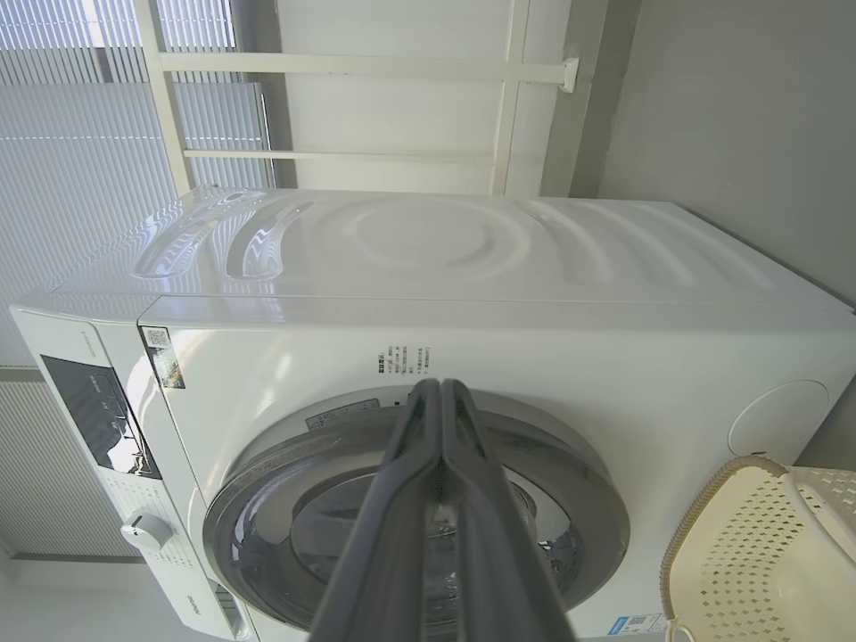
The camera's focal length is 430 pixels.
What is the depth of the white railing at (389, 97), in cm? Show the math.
Actual size ≈ 75.1 cm
Edge pixels: (153, 97), (517, 97)
Apparent size = 517 − 153 = 364 px
Distance = focal length × actual size / apparent size = 430 × 75.1 / 364 = 88.7 cm
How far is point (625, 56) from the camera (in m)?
0.816
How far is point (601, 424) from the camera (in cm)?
41.2
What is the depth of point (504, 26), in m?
0.898
